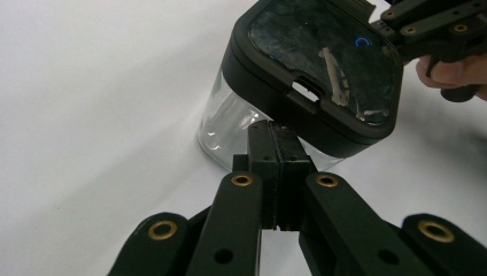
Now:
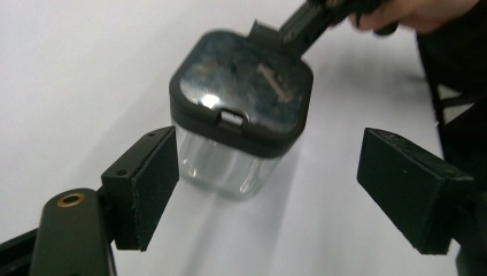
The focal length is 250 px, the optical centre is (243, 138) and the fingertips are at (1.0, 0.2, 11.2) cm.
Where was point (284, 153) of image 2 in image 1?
[351, 155]
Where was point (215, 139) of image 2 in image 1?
[268, 114]
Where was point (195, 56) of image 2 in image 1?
[270, 5]
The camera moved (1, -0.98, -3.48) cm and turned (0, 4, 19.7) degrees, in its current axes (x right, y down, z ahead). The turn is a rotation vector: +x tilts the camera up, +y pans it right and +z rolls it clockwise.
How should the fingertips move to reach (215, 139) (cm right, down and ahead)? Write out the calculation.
Same point in image 1: (268, 114)
Lens distortion: small
Corrected for the turn = (268, 114) rotated by (0, -4, -19.7) degrees = (241, 110)
Disparity in y = 110 - 139 = -29 px
Pixels from centre = 110 - 138 = -28 px
Depth = (focal length * move down - pixels from centre * move ahead) / disparity = (250 * (-0.98) - (-28) * (-3.48)) / (-29) = (-245 - 97.44) / (-29) = -342.44 / (-29) = 11.8 cm
Right of the camera = (x - centre x) * depth / focal length = (215 - 243) * 11.8 / 250 = -1.3 cm
Down from the camera = (y - centre y) * depth / focal length = (139 - 138) * 11.8 / 250 = 0.0 cm
From the fingertips = (right, down, depth) - fingertips = (-1.3, 0.0, 11.8) - (1.0, 0.2, 11.2) = (-2.3, -0.2, 0.6) cm
Between the fingers? maybe
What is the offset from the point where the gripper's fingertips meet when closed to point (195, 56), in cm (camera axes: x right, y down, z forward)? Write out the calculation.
Same point in image 1: (270, 5)
Lens distortion: small
Corrected for the turn = (270, 5) rotated by (0, -4, -19.7) degrees = (206, 6)
Disparity in y = 6 - 56 = -50 px
Pixels from centre = 6 - 138 = -132 px
Depth = (focal length * move down - pixels from centre * move ahead) / disparity = (250 * (-0.98) - (-132) * (-3.48)) / (-50) = (-245 - 459.36) / (-50) = -704.36 / (-50) = 14.1 cm
Right of the camera = (x - centre x) * depth / focal length = (195 - 243) * 14.1 / 250 = -2.7 cm
Down from the camera = (y - centre y) * depth / focal length = (56 - 138) * 14.1 / 250 = -4.6 cm
From the fingertips = (right, down, depth) - fingertips = (-2.7, -4.6, 14.1) - (1.0, 0.2, 11.2) = (-3.7, -4.8, 2.9) cm
Between the fingers? no
